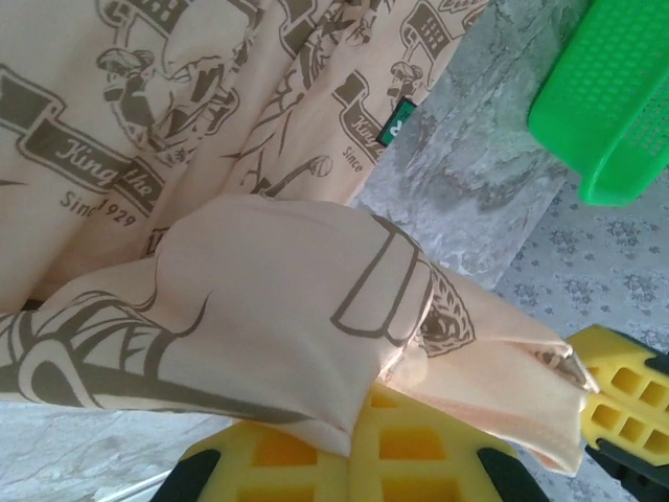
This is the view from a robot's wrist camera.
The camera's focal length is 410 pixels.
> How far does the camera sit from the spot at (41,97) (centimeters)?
It's about 15.2cm away.
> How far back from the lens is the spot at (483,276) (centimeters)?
It's about 62.9cm away.
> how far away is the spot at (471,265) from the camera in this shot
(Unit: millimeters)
I'd say 571mm.
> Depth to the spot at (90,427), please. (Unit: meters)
About 0.283m.
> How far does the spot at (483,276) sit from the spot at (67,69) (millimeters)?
Roughly 585mm in a straight line.
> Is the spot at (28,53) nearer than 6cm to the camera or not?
no
